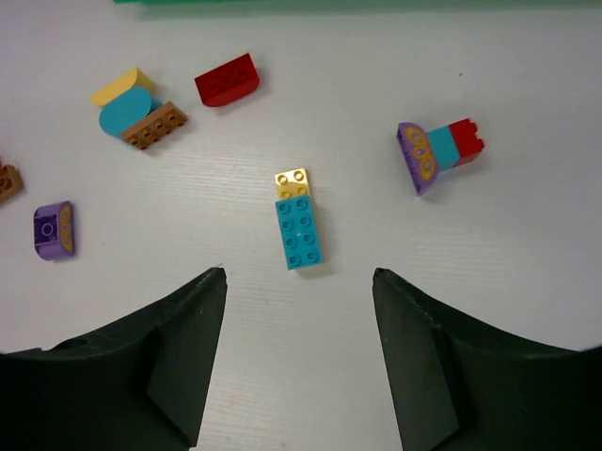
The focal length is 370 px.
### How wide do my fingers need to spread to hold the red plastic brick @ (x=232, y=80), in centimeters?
3.7 cm

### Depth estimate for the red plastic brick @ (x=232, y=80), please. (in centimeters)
37.3 cm

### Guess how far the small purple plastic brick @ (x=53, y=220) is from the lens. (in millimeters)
393 mm

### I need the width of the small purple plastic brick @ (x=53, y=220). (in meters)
0.039 m

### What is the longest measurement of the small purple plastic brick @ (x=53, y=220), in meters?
0.059 m

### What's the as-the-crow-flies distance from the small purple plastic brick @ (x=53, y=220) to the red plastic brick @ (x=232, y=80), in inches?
9.6 in

